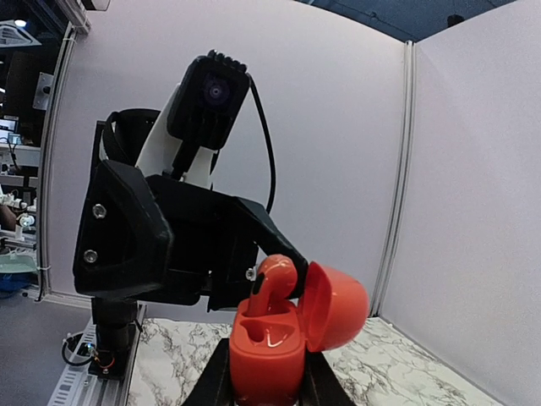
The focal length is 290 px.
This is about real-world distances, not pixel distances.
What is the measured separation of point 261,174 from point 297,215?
15.4 centimetres

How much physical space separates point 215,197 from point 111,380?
46.1cm

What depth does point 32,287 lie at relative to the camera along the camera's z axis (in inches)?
24.21

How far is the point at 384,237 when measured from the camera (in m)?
0.902

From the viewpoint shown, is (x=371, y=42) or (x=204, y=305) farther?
(x=371, y=42)

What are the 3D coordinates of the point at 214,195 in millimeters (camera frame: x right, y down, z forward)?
(-29, -3, 168)

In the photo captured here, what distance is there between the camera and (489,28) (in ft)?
1.728

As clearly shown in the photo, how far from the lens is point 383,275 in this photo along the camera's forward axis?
0.898 meters

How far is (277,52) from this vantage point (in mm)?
735

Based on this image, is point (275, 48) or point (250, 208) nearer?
point (250, 208)

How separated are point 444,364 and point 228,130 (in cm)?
78.5

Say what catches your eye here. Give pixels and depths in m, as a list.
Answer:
- red earbud (275,283): 0.088 m
- open red case (337,307): 0.067 m

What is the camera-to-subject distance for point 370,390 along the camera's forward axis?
0.471 metres

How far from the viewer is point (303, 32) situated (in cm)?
74.9

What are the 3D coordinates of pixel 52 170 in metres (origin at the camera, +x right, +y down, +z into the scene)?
(-0.537, -0.079, 0.608)

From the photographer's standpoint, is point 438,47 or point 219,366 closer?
point 219,366

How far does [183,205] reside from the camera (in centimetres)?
15.8

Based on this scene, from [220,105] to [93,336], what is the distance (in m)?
0.603
